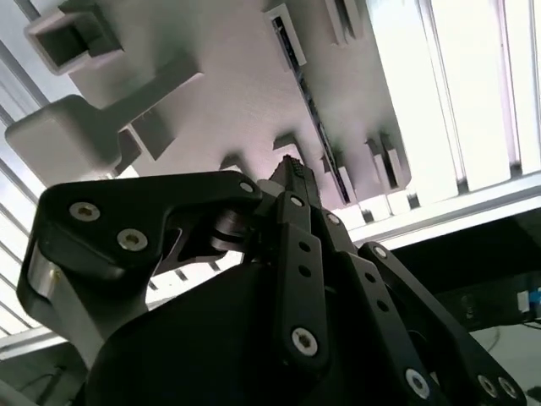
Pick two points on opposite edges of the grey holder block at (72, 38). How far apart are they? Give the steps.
True size ≈ 4.8 cm
Edges: (41, 57), (106, 20)
Size in the image = √((106 - 41)² + (57 - 20)²) = 75 px
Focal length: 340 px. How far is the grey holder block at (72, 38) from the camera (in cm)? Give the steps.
Depth = focal length · true size / size in the image = 340 · 4.8 / 75 = 21.8 cm
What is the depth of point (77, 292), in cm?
7.1
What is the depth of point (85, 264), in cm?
7.1
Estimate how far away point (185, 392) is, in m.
0.055
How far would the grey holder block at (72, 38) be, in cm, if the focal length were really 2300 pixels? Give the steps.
Depth = focal length · true size / size in the image = 2300 · 4.8 / 75 = 147.2 cm
